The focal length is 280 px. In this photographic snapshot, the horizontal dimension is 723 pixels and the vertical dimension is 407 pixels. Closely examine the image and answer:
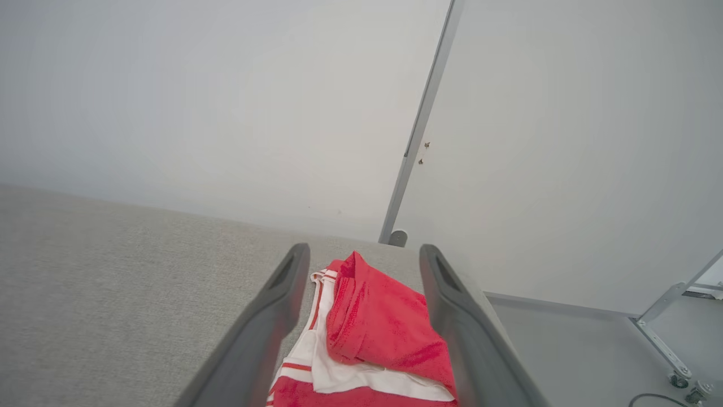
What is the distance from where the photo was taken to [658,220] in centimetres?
66.3

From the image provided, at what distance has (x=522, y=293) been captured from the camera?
76.8 centimetres

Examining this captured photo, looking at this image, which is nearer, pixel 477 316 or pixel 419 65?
pixel 477 316

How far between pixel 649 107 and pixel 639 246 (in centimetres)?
38.7

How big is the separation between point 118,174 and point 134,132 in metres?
0.103

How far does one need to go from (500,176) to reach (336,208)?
35.7cm

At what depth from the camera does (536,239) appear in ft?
2.215

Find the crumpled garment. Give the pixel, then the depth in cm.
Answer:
(383, 327), 23.2 cm

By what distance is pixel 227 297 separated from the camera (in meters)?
0.284

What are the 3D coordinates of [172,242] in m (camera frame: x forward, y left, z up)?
(0.334, 0.226, -0.048)

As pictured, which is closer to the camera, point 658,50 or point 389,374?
point 389,374

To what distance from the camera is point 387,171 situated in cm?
56.2

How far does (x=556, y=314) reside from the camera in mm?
870

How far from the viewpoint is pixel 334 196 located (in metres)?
0.585

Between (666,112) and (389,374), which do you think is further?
(666,112)

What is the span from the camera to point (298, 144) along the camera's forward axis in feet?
1.725

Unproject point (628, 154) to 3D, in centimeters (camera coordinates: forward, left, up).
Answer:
(56.8, -57.2, 10.4)

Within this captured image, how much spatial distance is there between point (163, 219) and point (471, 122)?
20.96 inches
